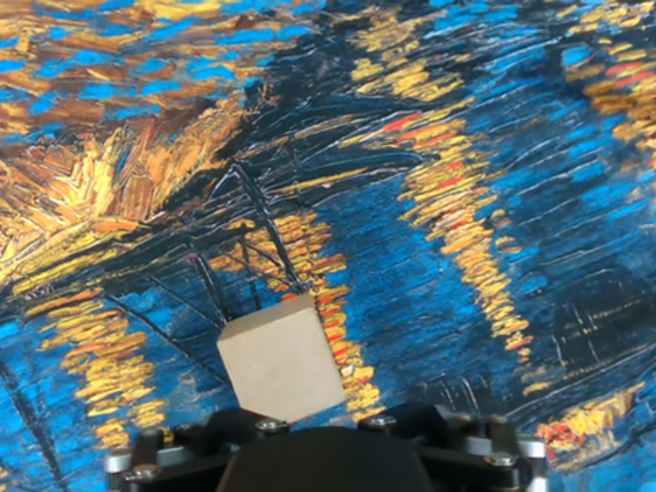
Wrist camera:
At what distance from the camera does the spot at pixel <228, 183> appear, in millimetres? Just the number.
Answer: 403
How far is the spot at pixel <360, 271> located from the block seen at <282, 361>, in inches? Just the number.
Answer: 3.6
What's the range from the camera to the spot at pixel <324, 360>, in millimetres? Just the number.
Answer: 354
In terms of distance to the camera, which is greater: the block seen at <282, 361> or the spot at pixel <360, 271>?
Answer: spot at pixel <360, 271>
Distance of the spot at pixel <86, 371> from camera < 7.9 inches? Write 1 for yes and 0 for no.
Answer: 0
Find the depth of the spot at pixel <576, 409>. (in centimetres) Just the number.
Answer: 42.7
